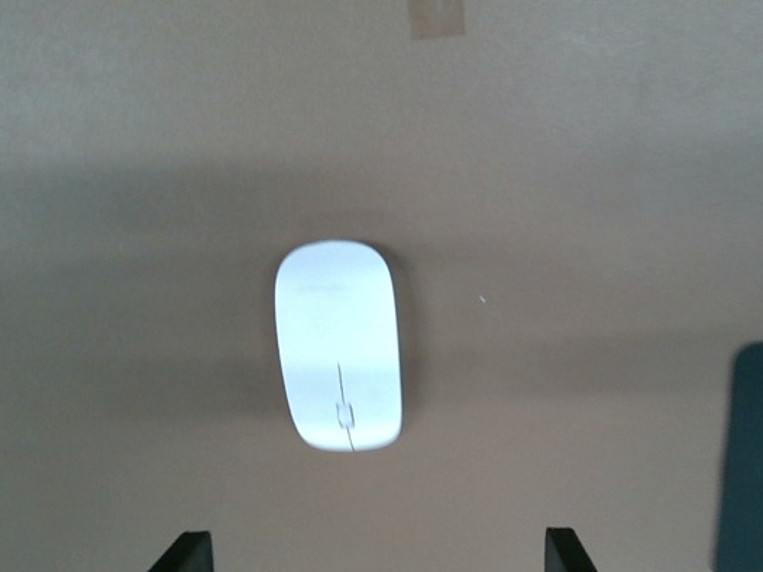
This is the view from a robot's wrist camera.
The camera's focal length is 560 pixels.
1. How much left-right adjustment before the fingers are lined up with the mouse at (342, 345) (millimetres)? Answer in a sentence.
The lateral move that lines the hand up with the mouse at (342, 345) is 26 millimetres left.
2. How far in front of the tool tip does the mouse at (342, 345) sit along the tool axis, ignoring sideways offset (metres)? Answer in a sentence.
The gripper's remaining advance to be level with the mouse at (342, 345) is 0.114 metres.
